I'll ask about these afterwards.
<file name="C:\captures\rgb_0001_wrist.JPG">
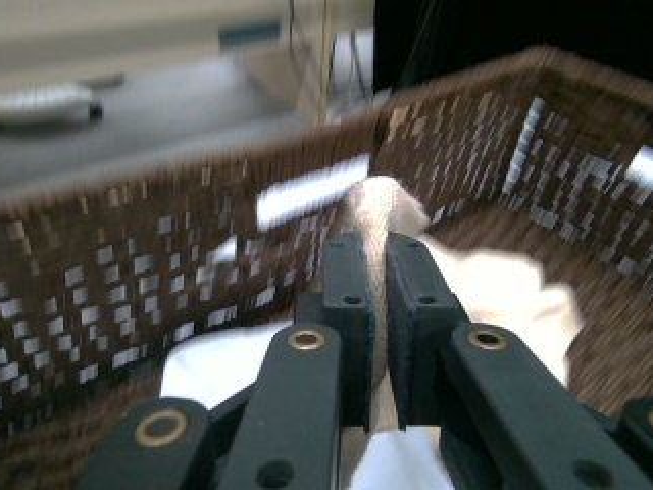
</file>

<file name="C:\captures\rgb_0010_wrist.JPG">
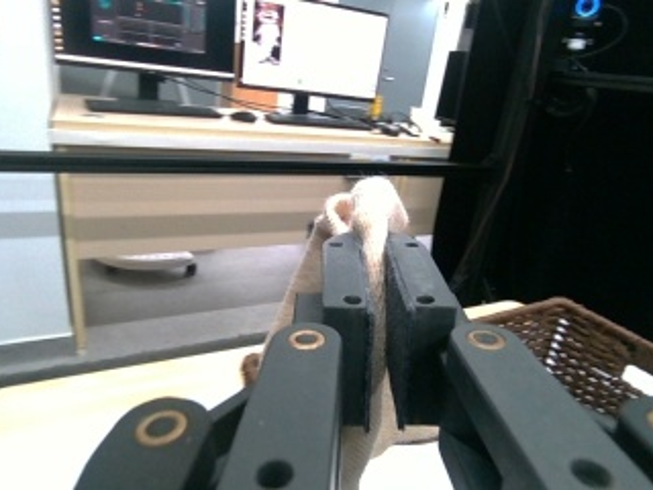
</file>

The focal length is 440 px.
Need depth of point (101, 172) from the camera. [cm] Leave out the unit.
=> 101.0
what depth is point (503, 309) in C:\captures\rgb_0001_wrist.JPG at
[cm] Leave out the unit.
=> 25.1
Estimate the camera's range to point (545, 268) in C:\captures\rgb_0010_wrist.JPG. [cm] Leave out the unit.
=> 158.6
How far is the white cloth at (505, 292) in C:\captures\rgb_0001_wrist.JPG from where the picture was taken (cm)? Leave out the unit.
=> 25.9
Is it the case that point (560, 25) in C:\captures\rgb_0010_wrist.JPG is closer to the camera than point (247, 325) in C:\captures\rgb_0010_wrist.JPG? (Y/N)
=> Y
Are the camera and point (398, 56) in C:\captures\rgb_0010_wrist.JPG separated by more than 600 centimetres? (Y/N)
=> N
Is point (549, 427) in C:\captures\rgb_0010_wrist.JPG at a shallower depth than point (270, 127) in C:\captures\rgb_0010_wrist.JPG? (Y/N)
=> Y
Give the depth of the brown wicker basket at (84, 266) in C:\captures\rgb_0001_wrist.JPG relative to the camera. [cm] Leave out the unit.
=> 18.9
